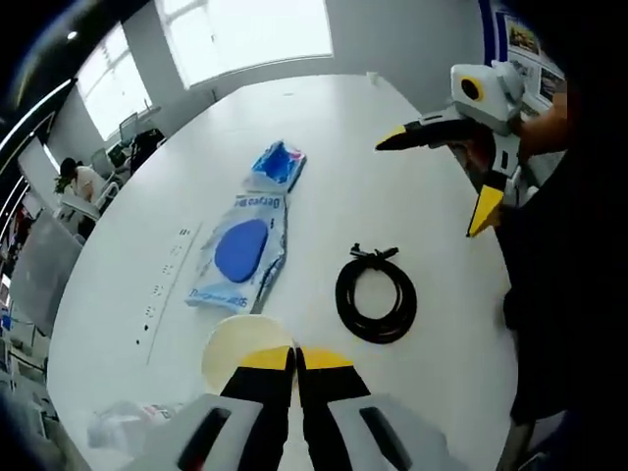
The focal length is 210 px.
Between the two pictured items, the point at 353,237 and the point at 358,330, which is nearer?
the point at 358,330

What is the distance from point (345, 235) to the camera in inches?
12.45

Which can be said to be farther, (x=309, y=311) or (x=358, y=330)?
(x=309, y=311)

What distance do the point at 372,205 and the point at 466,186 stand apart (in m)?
0.248

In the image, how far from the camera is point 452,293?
0.769 feet

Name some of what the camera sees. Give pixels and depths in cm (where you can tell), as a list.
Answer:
- desk (422, 235): 29.4 cm
- coil (376, 293): 25.8 cm
- paper cup (239, 344)

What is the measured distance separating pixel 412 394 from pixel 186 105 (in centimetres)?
298.3

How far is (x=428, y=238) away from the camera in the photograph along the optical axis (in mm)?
289

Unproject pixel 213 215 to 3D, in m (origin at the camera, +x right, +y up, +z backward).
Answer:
(-0.184, 0.068, -0.394)

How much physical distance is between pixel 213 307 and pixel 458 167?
0.601 metres

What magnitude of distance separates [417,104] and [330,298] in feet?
6.543

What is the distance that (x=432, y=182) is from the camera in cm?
35.8

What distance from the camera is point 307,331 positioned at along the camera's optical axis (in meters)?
0.246

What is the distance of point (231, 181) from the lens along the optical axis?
452mm

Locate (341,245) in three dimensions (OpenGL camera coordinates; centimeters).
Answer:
(5.7, 0.4, -30.7)

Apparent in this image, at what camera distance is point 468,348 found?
187mm

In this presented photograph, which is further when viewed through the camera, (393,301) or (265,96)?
(265,96)

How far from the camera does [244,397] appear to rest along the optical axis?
0.190 ft
